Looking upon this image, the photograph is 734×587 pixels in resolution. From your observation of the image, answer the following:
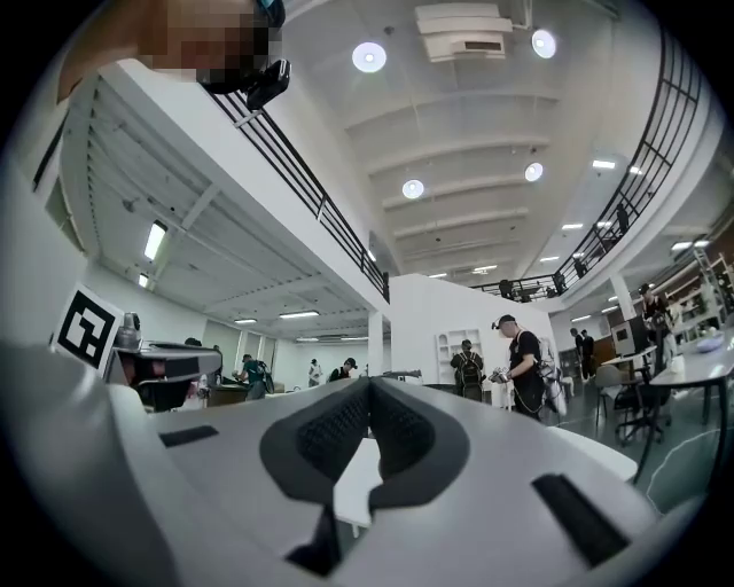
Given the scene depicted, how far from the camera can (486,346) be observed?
349.3 centimetres

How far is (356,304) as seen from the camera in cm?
433.7

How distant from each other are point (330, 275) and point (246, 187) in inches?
61.15

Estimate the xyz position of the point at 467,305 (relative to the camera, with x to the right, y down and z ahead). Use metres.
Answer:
(2.476, 0.338, 4.034)

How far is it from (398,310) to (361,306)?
106.2 cm

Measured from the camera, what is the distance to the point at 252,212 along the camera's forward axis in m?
1.376

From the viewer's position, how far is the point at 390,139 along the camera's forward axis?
3829 mm

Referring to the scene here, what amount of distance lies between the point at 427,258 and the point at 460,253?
1711 millimetres

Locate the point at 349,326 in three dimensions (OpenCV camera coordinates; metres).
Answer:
(-0.759, 1.271, 6.356)

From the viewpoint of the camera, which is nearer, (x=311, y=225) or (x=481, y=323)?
(x=311, y=225)

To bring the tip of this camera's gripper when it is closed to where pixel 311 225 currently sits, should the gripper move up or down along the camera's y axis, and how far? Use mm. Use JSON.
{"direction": "up", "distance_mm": 887}

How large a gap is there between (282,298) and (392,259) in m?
4.258

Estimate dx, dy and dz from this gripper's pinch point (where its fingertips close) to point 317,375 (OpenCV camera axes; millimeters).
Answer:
(-2134, 3354, 6400)

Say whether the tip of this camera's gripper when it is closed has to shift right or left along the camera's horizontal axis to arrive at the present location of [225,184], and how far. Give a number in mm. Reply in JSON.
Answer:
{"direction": "left", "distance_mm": 1205}

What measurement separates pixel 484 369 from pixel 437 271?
6.693 metres

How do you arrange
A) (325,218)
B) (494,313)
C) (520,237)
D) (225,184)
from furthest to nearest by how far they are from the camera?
(520,237), (494,313), (325,218), (225,184)

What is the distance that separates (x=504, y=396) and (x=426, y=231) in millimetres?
6293

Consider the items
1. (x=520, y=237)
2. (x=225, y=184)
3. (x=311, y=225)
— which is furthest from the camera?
(x=520, y=237)

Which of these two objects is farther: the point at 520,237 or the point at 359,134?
the point at 520,237

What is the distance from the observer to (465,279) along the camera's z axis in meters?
9.005

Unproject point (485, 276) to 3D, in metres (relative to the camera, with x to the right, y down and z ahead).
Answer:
(6.653, -0.881, 8.811)

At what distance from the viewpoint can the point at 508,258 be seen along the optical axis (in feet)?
25.723

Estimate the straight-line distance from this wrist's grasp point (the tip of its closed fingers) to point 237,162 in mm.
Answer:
1881

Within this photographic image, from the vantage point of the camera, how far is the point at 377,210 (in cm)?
546.6

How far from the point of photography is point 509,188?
470.7cm

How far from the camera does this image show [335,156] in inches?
131.32

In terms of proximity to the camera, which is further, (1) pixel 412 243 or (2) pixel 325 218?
(1) pixel 412 243
